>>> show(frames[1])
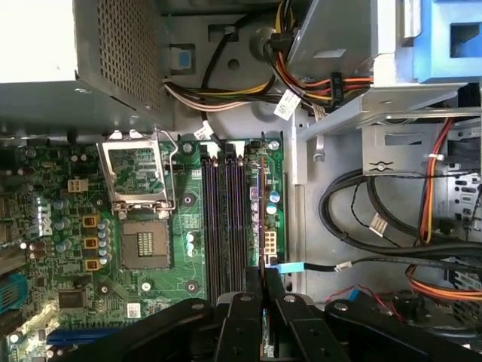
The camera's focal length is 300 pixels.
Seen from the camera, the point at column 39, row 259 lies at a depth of 25.4 centimetres.
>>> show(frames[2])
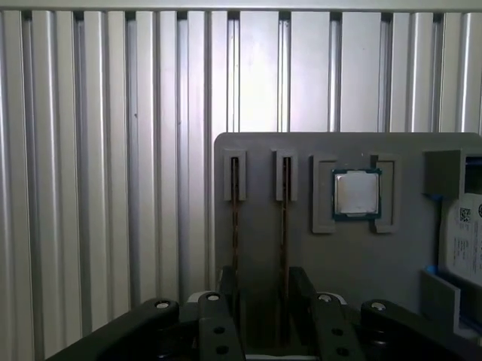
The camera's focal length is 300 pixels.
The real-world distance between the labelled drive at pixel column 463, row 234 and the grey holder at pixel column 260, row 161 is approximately 14.8 centimetres.
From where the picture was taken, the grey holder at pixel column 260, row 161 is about 22.4 centimetres away.
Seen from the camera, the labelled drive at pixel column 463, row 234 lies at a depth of 19.9 centimetres.
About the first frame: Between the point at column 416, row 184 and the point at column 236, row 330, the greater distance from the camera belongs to the point at column 416, row 184.
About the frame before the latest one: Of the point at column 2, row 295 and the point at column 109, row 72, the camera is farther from the point at column 2, row 295.
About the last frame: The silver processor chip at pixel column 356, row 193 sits 21.5 centimetres from the camera.
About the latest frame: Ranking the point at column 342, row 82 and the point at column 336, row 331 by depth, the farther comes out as the point at column 342, row 82.
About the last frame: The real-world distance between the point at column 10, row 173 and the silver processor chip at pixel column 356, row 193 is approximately 26.7 centimetres.
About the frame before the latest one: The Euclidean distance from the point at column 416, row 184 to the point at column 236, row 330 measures 23.8 centimetres.
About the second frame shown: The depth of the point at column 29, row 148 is 23.2 centimetres.
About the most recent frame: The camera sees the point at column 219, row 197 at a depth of 22.7 centimetres.
